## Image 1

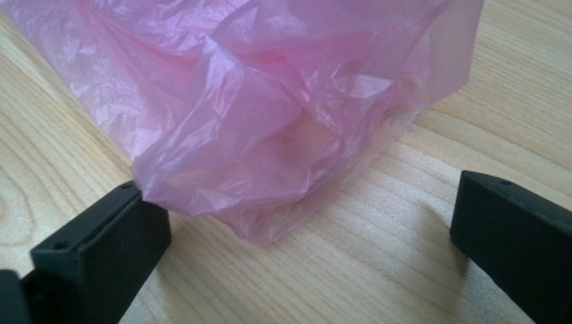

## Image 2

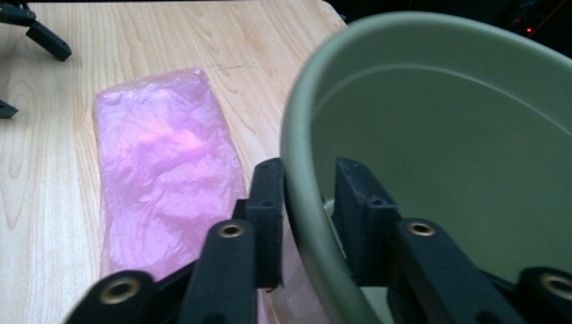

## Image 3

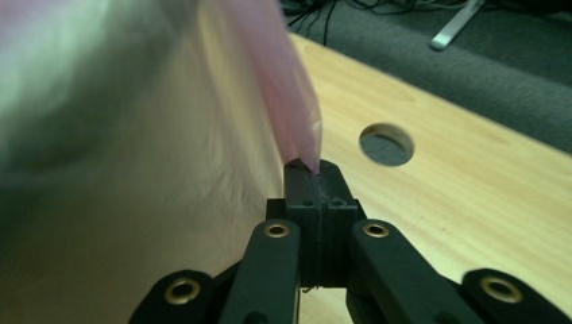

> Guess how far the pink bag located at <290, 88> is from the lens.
That's 0.136 meters.
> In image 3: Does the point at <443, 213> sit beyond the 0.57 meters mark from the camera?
no
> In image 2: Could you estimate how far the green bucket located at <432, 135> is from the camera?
Its depth is about 0.220 meters.
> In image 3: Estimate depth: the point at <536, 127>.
The camera is 1.115 meters from the point at <536, 127>.
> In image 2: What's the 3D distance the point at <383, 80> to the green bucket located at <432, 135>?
~0.061 meters
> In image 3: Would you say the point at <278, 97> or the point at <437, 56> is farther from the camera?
It's the point at <437, 56>.
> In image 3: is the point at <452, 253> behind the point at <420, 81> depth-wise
no
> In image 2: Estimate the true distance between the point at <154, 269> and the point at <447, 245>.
I get 0.243 meters.
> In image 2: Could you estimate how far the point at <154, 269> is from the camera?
0.245 meters or so.
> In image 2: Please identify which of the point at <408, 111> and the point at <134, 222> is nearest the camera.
The point at <408, 111> is nearer the lens.
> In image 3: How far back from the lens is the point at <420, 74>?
The depth is 1.279 meters.
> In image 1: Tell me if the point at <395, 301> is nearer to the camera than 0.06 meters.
no
